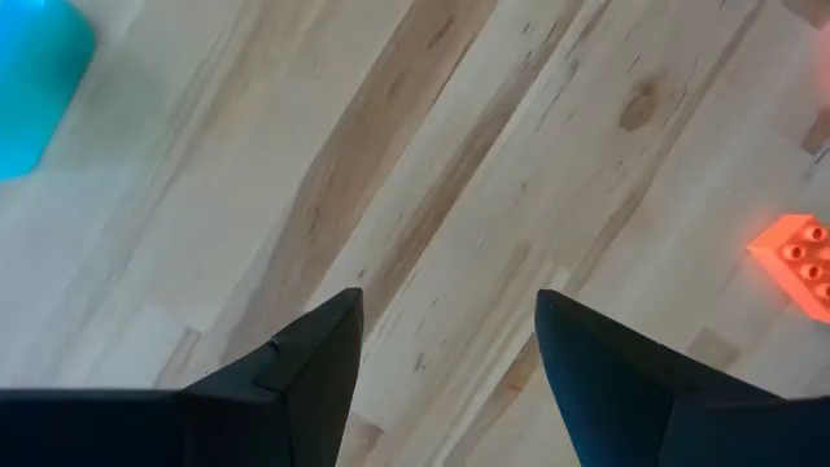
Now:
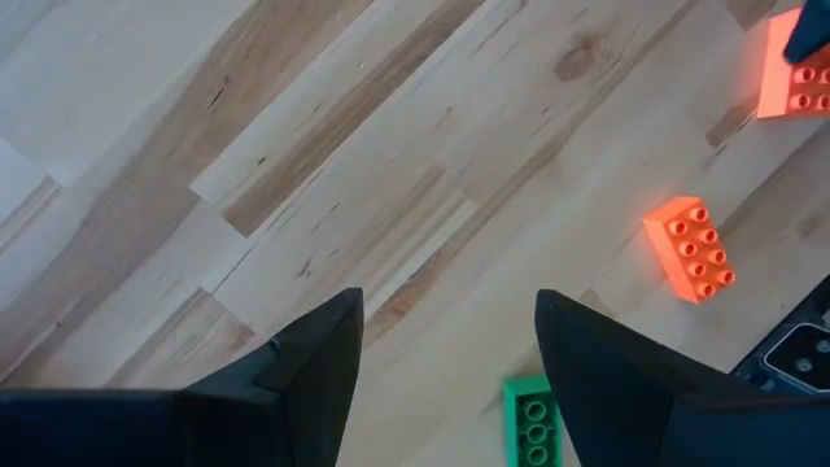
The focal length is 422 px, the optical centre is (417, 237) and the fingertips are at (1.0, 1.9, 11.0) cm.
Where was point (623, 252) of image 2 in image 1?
[732, 284]
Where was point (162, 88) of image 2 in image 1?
[265, 231]
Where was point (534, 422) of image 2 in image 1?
out of view
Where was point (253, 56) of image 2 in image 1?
[335, 186]
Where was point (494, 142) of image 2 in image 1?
[574, 206]
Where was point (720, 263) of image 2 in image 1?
out of view
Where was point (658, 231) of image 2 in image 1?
[769, 257]
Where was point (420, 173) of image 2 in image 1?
[508, 253]
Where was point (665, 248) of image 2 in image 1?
[783, 273]
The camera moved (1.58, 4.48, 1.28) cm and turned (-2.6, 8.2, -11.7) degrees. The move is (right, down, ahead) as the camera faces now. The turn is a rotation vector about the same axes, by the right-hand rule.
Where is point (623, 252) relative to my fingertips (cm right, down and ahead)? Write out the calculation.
In image 1: (732, 284)
Lens distortion: small
With the camera's turn undone = (732, 284) rotated by (2.6, -8.2, 11.7) degrees = (633, 313)
Disparity in y = 313 - 252 = 61 px
Pixels from centre = 313 - 237 = 76 px
Depth = (focal length × move down - pixels from centre × move ahead) / disparity = (422 × 4.48 - 76 × 1.28) / 61 = (1890.56 - 97.28) / 61 = 1793.28 / 61 = 29.4 cm
Right of the camera = (x - centre x) × depth / focal length = (623 - 417) × 29.4 / 422 = 14.4 cm
Down from the camera = (y - centre y) × depth / focal length = (252 - 237) × 29.4 / 422 = 1.0 cm
From the fingertips = (right, down, depth) - fingertips = (14.4, 1.0, 29.4) - (1.0, 1.9, 11.0) = (13.4, -0.9, 18.4) cm
Between the fingers? no
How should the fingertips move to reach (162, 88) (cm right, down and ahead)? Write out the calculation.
In image 1: (265, 231)
Lens distortion: small
With the camera's turn undone = (265, 231) rotated by (2.6, -8.2, 11.7) degrees = (199, 172)
Disparity in y = 172 - 88 = 84 px
Pixels from centre = 172 - 237 = -65 px
Depth = (focal length × move down - pixels from centre × move ahead) / disparity = (422 × 4.48 - (-65) × 1.28) / 84 = (1890.56 - (-83.2)) / 84 = 1973.76 / 84 = 23.5 cm
Right of the camera ≈ -14.4 cm
Down from the camera ≈ -8.4 cm
From the fingertips = (right, down, depth) - fingertips = (-14.4, -8.4, 23.5) - (1.0, 1.9, 11.0) = (-15.4, -10.3, 12.5) cm
Between the fingers? no
